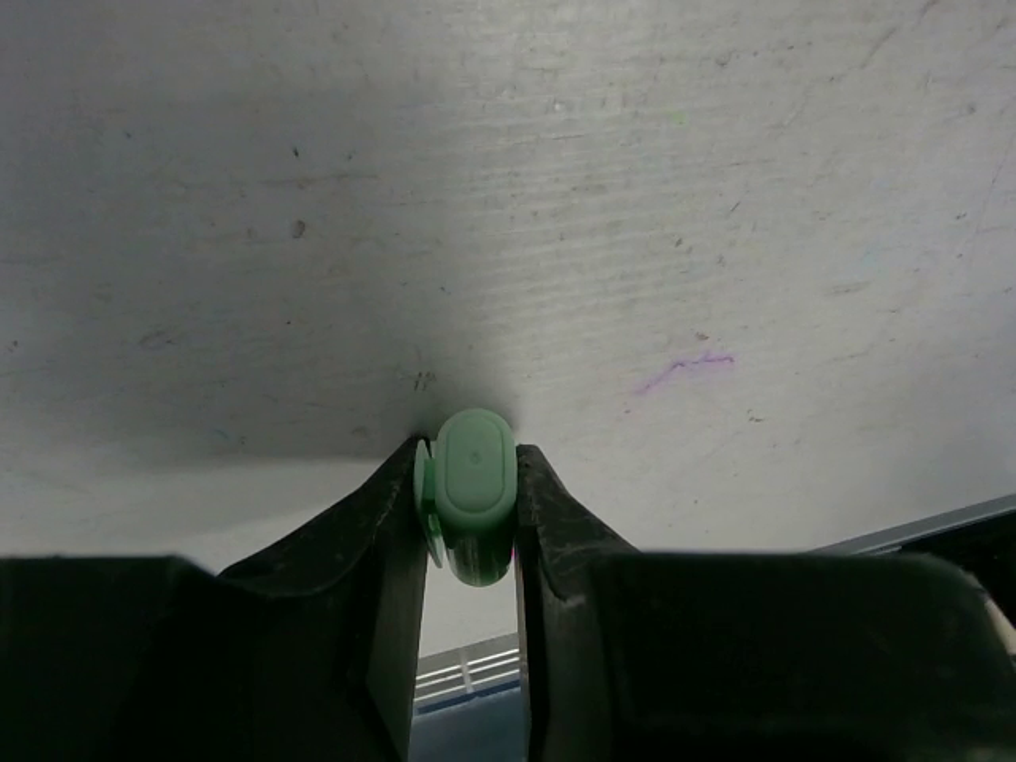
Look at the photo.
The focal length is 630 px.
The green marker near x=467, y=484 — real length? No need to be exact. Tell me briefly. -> 4cm, roughly.
